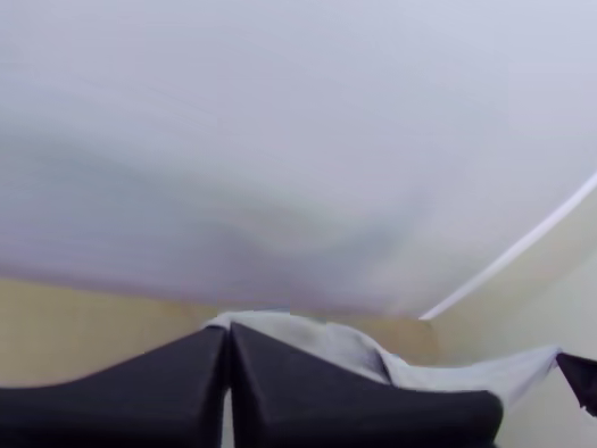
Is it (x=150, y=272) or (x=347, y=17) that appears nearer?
(x=347, y=17)

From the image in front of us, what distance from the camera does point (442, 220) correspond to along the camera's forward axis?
2.370 ft

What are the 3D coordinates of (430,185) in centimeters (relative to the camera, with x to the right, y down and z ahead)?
(21.7, -6.1, 61.5)

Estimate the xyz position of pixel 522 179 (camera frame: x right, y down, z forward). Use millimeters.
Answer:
(459, -90, 700)

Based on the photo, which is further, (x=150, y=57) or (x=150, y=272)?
(x=150, y=272)

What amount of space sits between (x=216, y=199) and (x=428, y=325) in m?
0.615

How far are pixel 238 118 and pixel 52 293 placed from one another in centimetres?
30.3

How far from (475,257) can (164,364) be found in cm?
100.4

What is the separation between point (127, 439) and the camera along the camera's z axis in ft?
0.112

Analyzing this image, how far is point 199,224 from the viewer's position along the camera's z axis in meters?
0.522

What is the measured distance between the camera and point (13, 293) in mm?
362

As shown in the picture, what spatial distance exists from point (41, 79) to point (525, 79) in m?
0.609

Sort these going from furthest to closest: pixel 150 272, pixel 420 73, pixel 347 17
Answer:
1. pixel 150 272
2. pixel 420 73
3. pixel 347 17

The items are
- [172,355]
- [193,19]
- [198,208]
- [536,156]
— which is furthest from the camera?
[536,156]

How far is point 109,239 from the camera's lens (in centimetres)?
48.9

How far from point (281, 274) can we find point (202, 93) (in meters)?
0.391

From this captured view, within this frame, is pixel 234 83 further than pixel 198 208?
No

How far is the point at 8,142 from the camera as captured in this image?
327 mm

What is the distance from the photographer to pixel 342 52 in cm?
37.9

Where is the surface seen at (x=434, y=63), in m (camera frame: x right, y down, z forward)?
(0.168, -0.187, 0.419)

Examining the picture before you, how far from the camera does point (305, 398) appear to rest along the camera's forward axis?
0.051 metres

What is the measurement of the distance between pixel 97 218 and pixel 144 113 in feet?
0.569

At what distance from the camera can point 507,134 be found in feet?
1.864
